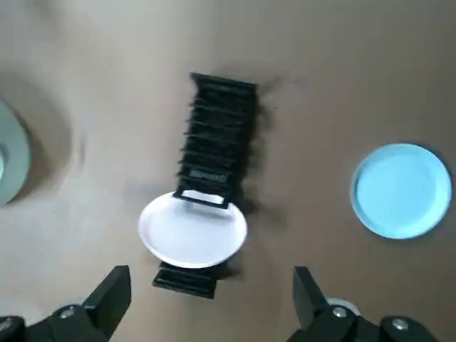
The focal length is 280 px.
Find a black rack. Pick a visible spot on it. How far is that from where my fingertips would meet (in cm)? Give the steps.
Where the fingertips would meet: pixel (213, 268), depth ≈ 15.6 cm
Black rack: pixel (219, 133), depth ≈ 52.4 cm
Forward = object depth - fingertip depth = 52.4 - 15.6 = 36.8 cm
Right of the fingertips ≈ -1.0 cm
Down from the fingertips ≈ -12.8 cm
Straight-line distance = √(forward² + right² + down²) = √(36.8² + (-1.0)² + (-12.8)²) = 39.0 cm
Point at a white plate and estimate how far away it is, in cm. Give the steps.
Pixel: (189, 235)
Opposite edges: (139, 222), (242, 242)
Size in pixels = √((242 - 139)² + (242 - 222)²) = 105 px
Actual size ≈ 17.8 cm
Depth = focal length · actual size / size in pixels = 280 · 17.8 / 105 = 47.5 cm
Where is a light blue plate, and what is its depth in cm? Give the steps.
Pixel: (401, 184)
Opposite edges: (401, 144), (401, 238)
Size in pixels = 238 - 144 = 94 px
Actual size ≈ 18.5 cm
Depth = focal length · actual size / size in pixels = 280 · 18.5 / 94 = 55.1 cm
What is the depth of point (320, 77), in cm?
53.5
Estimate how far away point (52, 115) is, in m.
0.57
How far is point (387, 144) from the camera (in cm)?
53.8
